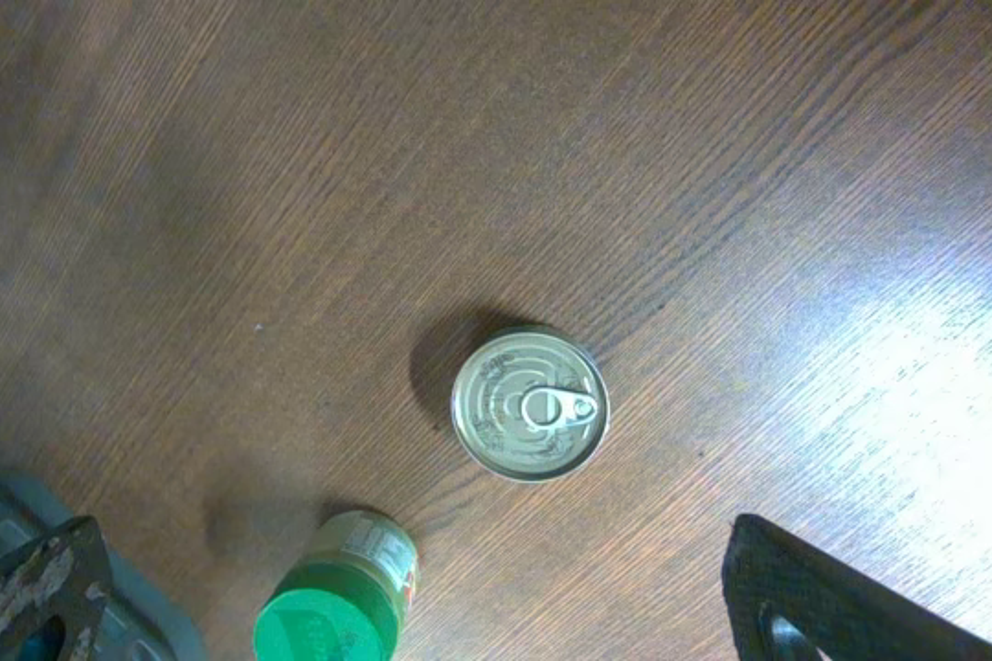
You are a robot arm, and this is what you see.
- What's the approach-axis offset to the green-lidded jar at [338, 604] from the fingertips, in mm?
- Approximately 124 mm.
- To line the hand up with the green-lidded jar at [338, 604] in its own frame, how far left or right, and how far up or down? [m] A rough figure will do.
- It's 0.04 m left and 0.16 m down in the gripper's frame.
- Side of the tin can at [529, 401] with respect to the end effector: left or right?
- For the tin can at [529, 401], it's right.
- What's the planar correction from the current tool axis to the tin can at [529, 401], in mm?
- Aligning the claw with the tin can at [529, 401] in the gripper's own frame takes 52 mm right and 82 mm down.
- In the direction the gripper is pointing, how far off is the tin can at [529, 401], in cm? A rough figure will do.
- 18 cm along the approach axis.
